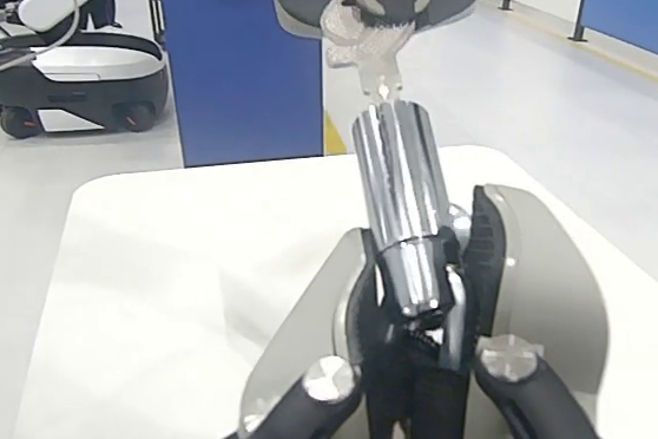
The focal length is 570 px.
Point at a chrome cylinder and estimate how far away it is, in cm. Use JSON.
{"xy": [392, 138], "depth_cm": 11.8}
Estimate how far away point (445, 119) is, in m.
2.968
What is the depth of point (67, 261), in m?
0.563
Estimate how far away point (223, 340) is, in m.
0.486
